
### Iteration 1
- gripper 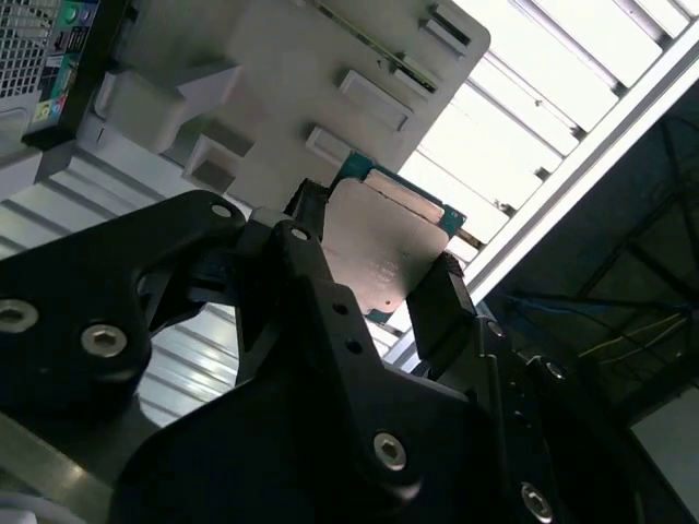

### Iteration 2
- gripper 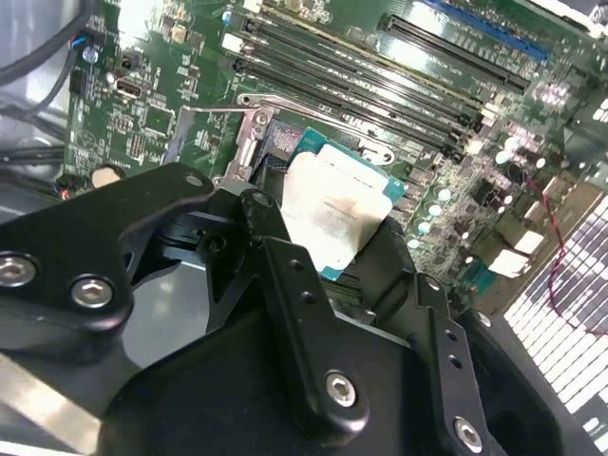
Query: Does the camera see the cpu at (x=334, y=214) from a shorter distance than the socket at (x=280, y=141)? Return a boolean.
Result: True
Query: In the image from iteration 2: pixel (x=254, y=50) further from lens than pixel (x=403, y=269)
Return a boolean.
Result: True
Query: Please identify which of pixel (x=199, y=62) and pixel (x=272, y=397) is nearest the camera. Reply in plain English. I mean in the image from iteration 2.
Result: Depth-wise, of pixel (x=199, y=62) and pixel (x=272, y=397), the nearer is pixel (x=272, y=397).
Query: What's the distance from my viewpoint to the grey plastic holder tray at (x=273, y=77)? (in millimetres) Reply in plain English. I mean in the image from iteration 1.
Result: The grey plastic holder tray at (x=273, y=77) appears at a camera distance of 315 mm.
